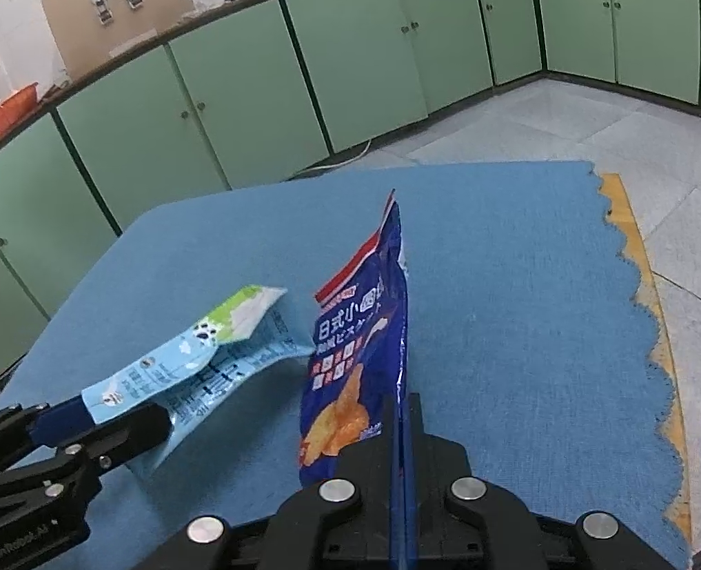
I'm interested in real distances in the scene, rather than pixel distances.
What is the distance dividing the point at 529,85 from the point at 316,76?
47.41 inches

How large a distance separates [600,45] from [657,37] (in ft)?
1.106

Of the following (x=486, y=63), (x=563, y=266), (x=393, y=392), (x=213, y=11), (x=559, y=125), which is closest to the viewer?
(x=393, y=392)

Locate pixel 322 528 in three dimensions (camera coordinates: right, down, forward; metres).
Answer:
(-0.006, 0.043, 0.067)

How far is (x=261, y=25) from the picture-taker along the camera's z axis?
1261 millimetres

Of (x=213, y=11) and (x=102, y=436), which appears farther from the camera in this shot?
(x=213, y=11)

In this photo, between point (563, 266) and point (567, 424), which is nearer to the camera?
point (567, 424)

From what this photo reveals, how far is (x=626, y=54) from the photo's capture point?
145.2cm

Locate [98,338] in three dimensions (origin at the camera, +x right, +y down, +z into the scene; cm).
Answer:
(-22.6, 4.5, 32.8)

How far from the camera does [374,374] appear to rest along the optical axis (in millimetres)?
144

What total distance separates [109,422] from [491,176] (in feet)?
1.013

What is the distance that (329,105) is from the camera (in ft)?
5.032

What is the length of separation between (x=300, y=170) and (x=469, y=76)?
90.6 cm

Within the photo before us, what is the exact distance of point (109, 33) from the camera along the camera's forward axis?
3.854 ft

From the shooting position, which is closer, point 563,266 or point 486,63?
point 563,266

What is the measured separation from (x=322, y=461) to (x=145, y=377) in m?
0.097

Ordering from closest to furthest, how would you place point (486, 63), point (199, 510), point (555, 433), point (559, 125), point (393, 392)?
point (393, 392) → point (555, 433) → point (199, 510) → point (559, 125) → point (486, 63)

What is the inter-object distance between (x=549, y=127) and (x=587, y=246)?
1.555m

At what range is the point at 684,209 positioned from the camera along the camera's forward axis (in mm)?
924

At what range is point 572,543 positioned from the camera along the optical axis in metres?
0.059

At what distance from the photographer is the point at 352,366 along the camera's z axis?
0.524ft

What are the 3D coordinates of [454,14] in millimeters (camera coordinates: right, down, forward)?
(423, -1200, 1558)

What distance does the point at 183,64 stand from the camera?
120.7cm
